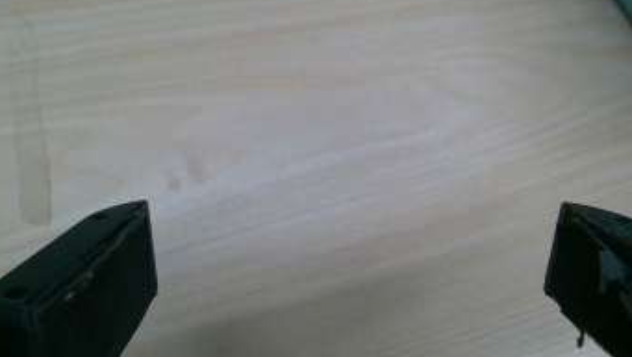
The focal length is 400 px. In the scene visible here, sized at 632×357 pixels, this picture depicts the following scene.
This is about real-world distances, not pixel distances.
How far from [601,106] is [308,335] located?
0.150 m

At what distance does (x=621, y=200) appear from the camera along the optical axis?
0.151m

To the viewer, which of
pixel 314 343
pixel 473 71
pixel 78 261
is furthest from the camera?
pixel 473 71

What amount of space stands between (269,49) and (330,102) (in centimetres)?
3.4

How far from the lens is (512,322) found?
0.129 m

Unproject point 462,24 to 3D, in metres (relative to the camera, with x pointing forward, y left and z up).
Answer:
(0.178, -0.064, 0.067)

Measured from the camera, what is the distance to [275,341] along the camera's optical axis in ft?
0.396

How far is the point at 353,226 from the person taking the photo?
137 millimetres

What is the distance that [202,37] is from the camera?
162 mm

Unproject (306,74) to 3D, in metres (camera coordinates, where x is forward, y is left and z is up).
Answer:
(0.160, 0.004, 0.041)

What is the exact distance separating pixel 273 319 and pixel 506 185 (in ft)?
0.317

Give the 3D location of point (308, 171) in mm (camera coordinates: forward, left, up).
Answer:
(144, 3, 3)

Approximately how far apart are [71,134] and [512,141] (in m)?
0.163

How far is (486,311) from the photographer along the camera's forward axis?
13.0cm

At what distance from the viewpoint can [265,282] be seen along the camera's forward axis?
12.7 cm

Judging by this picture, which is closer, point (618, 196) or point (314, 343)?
point (314, 343)

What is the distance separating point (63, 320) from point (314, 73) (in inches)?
4.92

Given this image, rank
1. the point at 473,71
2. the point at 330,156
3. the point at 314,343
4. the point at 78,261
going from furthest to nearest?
the point at 473,71
the point at 330,156
the point at 314,343
the point at 78,261

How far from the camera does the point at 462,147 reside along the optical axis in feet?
0.503

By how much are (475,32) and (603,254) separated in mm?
130

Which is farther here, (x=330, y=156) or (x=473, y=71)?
(x=473, y=71)

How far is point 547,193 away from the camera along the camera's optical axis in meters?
0.149

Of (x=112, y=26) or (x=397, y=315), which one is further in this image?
(x=112, y=26)
